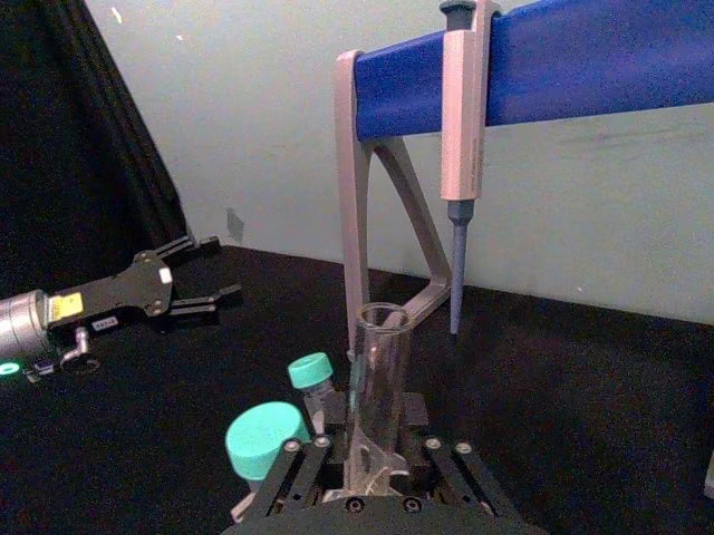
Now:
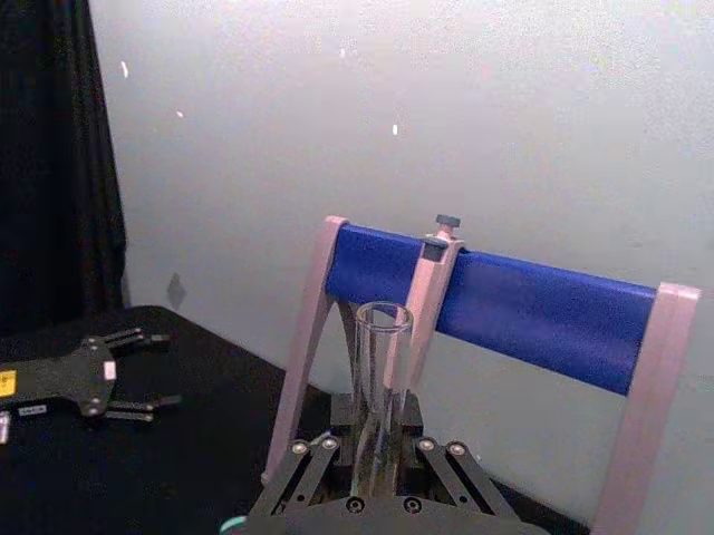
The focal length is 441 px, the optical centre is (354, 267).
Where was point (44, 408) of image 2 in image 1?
[114, 320]
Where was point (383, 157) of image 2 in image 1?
out of view
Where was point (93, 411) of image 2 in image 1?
[157, 311]
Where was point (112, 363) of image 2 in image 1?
[166, 270]
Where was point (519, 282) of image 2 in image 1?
[577, 19]
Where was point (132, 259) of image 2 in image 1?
[188, 209]
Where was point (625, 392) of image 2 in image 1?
out of view
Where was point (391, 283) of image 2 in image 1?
[423, 96]
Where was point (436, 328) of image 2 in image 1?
[487, 123]
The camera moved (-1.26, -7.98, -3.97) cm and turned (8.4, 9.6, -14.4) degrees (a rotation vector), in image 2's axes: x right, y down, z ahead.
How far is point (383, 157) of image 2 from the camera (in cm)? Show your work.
In image 1: out of view, so can't triangulate
Depth ≈ 50.0 cm
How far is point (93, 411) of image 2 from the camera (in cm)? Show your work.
In image 1: (157, 311)
Lens distortion: small
Without the rotation = (157, 311) rotated by (-8.4, -9.6, 14.4) degrees = (42, 318)
Disparity in y = 318 − 411 = -93 px
Pixels from centre = 318 − 267 = 51 px
Depth = (focal length × move down − pixels from centre × move ahead) ÷ disparity = (441 × (-7.98) − 51 × (-3.97)) ÷ (-93) = (-3519.18 − (-202.47)) ÷ (-93) = -3316.71 ÷ (-93) = 35.7 cm
